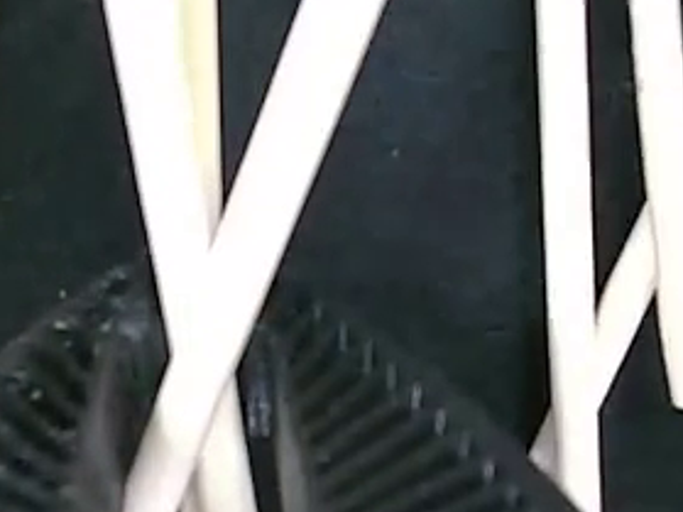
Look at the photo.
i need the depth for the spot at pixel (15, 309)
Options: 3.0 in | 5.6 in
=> 5.6 in
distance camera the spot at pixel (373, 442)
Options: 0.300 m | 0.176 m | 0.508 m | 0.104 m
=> 0.104 m
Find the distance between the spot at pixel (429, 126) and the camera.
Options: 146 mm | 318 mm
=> 146 mm
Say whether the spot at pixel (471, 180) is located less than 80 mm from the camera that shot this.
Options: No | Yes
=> No
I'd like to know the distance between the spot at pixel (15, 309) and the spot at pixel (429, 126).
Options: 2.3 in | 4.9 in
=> 2.3 in
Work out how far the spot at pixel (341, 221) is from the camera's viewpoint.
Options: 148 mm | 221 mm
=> 148 mm
